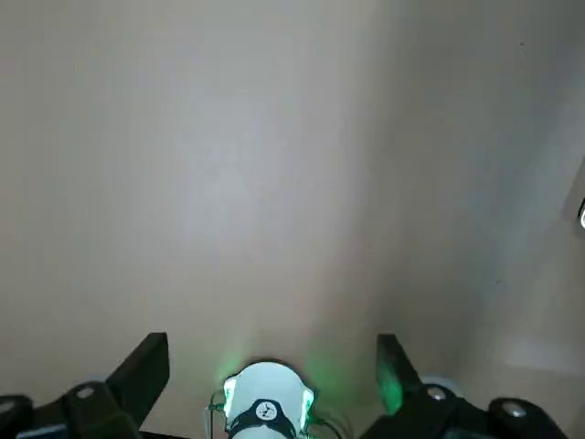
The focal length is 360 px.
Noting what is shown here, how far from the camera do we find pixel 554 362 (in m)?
0.702

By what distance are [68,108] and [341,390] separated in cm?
73.5

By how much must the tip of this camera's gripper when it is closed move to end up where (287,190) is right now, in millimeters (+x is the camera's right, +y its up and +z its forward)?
(-3, 108, 450)

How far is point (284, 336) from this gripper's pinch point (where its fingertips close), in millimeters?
576

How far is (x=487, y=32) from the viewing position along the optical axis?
513 millimetres

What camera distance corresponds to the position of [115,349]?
73.5 centimetres

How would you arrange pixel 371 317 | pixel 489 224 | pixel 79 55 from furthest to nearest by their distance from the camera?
pixel 371 317, pixel 489 224, pixel 79 55

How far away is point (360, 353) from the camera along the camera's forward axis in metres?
0.713

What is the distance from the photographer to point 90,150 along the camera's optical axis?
595mm

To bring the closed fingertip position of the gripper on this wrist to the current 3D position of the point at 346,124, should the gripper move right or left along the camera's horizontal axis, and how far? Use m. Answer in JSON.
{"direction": "right", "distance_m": 0.092}

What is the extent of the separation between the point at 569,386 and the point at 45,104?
1113mm

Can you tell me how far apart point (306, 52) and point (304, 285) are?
1.303ft

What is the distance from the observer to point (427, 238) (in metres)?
0.624

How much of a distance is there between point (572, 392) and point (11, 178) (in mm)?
1156

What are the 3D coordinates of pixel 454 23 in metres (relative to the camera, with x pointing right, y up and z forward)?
(0.234, 0.293, 0.511)

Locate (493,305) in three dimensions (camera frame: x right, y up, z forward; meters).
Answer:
(0.376, -0.154, 0.665)

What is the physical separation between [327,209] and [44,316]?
0.613 metres

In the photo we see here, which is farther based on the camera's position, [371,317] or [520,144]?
[371,317]

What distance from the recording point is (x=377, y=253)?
0.638 m

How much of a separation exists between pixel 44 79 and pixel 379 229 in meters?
0.601

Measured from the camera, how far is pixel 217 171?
1.964 ft

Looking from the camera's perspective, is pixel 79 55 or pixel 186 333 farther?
pixel 186 333

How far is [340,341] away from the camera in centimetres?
70.5

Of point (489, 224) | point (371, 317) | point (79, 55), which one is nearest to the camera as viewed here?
point (79, 55)

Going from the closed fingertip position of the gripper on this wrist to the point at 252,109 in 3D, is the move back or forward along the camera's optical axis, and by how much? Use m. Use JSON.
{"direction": "forward", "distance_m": 0.406}

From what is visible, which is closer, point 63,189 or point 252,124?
point 252,124

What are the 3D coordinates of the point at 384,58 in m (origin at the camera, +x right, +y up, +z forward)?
(0.136, 0.250, 0.530)
